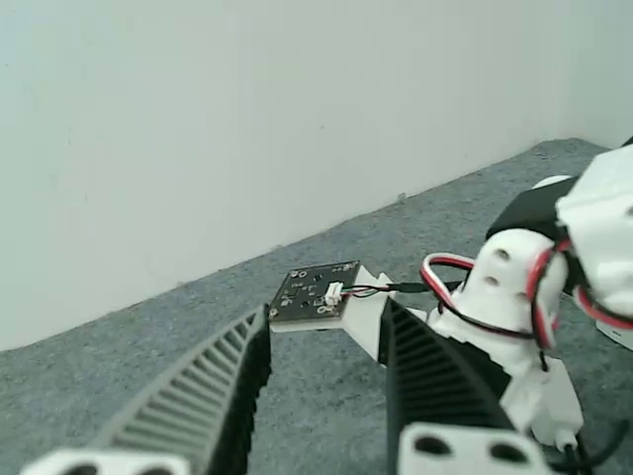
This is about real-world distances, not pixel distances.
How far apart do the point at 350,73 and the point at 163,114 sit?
223mm

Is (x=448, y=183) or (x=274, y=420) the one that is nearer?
(x=274, y=420)

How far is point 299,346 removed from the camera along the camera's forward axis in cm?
38.9

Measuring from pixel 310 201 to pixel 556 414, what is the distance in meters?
0.360

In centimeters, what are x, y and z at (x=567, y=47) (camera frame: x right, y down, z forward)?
(38.9, -29.3, 68.8)

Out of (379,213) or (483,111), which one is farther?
(483,111)

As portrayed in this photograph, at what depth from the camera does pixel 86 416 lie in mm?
361

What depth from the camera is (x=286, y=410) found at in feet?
1.079

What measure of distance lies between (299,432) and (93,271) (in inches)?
10.89

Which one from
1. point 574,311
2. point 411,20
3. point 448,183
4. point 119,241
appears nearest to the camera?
point 574,311

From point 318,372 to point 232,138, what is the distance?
266 millimetres

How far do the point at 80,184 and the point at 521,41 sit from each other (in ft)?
2.021

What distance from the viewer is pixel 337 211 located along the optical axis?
0.584 m

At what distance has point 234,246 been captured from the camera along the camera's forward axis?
0.525 metres

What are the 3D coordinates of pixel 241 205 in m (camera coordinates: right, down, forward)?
(-0.084, -0.038, 0.513)

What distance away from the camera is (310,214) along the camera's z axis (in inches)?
22.18

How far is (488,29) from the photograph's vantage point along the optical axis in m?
0.611

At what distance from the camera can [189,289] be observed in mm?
509

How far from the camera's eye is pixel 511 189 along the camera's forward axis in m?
0.583

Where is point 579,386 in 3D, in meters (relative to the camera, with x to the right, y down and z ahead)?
(0.177, 0.099, 0.300)

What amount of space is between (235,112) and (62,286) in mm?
248

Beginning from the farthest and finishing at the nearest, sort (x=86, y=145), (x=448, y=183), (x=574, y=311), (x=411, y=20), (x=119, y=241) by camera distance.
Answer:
(x=448, y=183) → (x=411, y=20) → (x=119, y=241) → (x=86, y=145) → (x=574, y=311)

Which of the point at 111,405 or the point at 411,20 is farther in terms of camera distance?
the point at 411,20
